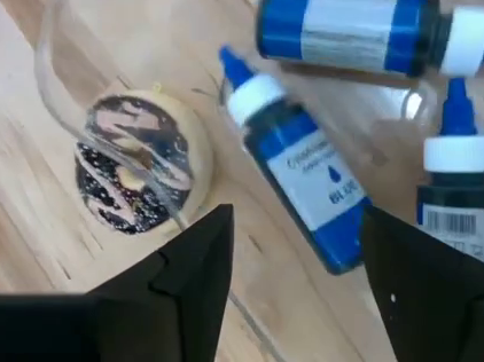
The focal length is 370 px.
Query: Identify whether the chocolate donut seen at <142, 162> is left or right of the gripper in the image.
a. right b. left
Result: b.
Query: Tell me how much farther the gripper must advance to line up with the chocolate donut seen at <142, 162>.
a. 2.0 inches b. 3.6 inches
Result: b.
